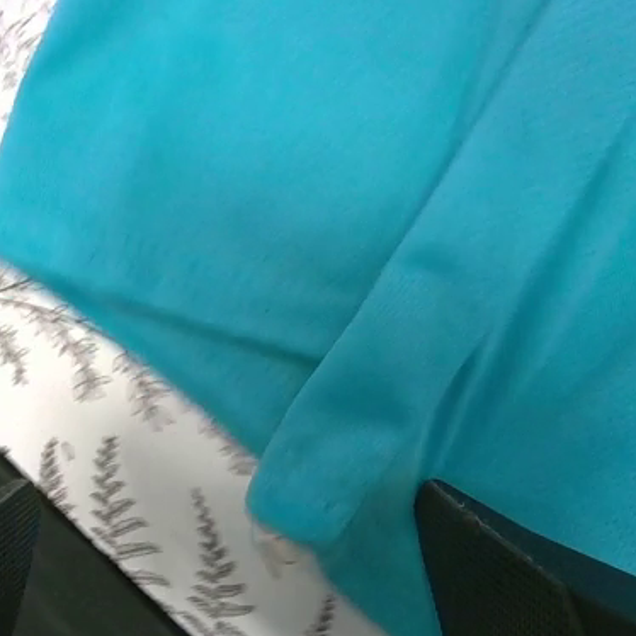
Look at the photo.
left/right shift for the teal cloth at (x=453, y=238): 4.4 cm to the right
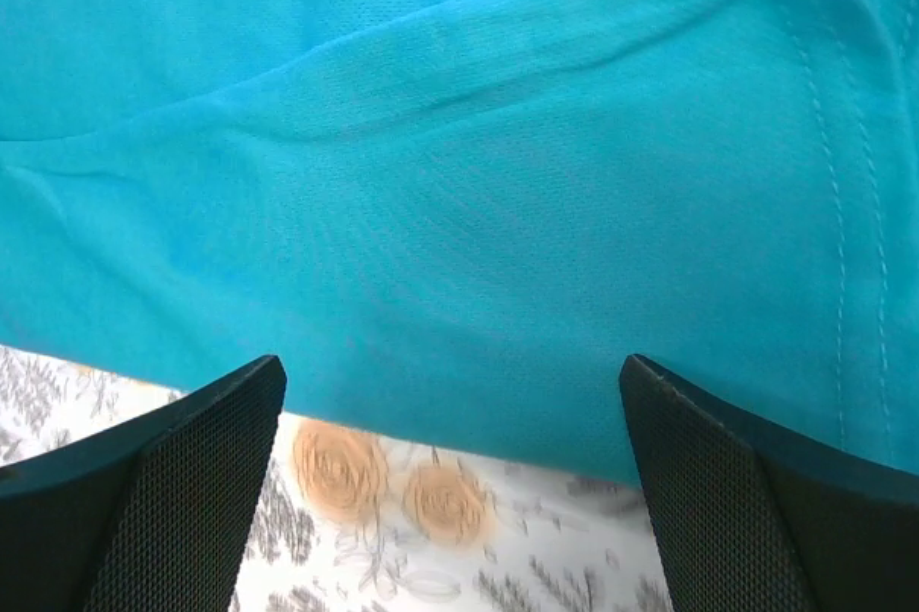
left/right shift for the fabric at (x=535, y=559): 2.5 cm to the right
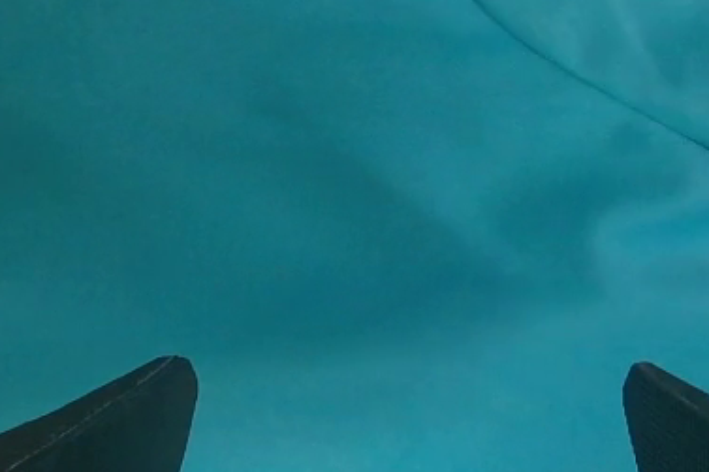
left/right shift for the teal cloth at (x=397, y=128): 0.2 cm to the left
